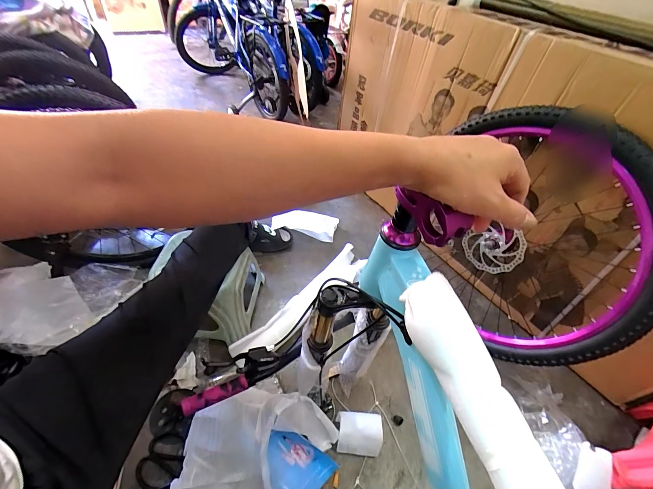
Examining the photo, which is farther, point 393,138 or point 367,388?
point 367,388

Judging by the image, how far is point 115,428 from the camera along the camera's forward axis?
18.05 inches

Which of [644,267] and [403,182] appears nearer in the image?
[403,182]

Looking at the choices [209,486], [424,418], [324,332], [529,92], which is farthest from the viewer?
[529,92]

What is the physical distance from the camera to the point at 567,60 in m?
0.672

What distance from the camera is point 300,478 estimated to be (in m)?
0.691

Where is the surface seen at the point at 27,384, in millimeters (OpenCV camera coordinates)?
(-425, 199, 439)

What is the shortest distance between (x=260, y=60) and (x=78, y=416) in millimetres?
1656

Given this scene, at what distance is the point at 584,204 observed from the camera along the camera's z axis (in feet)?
2.286

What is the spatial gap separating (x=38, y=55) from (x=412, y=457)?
1.581m

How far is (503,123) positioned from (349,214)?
0.681 meters

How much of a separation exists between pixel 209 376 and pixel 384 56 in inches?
47.68

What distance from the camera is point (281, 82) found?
5.440ft

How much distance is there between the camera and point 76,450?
1.373ft

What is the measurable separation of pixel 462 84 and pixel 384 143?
2.661ft

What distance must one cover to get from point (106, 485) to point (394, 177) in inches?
21.09

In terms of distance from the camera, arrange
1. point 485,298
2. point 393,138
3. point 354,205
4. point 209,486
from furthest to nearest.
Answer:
point 354,205, point 485,298, point 209,486, point 393,138

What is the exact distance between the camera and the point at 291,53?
5.597 ft

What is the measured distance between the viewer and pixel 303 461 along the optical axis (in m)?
0.706

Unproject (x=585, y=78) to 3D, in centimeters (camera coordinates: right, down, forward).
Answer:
(54.7, -35.2, 65.2)

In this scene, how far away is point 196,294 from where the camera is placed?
0.662m

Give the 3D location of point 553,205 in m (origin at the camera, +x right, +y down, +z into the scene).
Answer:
(0.546, -0.095, 0.743)

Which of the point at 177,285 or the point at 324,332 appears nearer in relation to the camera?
the point at 324,332
